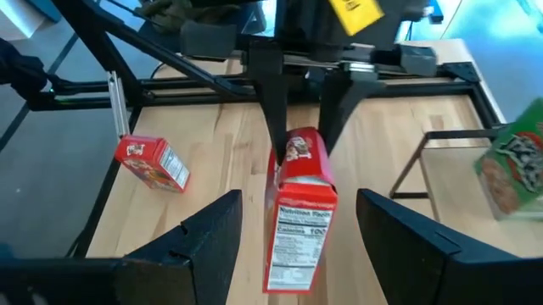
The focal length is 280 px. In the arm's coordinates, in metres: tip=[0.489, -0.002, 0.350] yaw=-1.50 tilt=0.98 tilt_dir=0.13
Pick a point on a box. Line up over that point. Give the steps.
Box: pixel (299, 222)
Going straight down, the gripper lands at: (306, 271)
Gap right in the picture ~ -0.003 m
Gap up in the picture ~ 0.022 m
Picture right, in the arm's axes = (cos(yaw), sin(yaw)) = (cos(-1.50), sin(-1.50)) = (0.071, -0.997)
Picture up, in the arm's axes = (-sin(yaw), cos(yaw)) = (0.997, 0.071)
Move = gap right * picture right + gap up * picture up = -0.003 * (0.071, -0.997) + 0.022 * (0.997, 0.071) = (0.022, 0.005) m
Goal = tip + move = (0.489, -0.002) + (0.022, 0.005) = (0.511, 0.003) m
Distance to move = sqrt(0.022**2 + 0.005**2) = 0.023 m
Already lined up (within 0.02 m)? 0.023 >= 0.02, so no
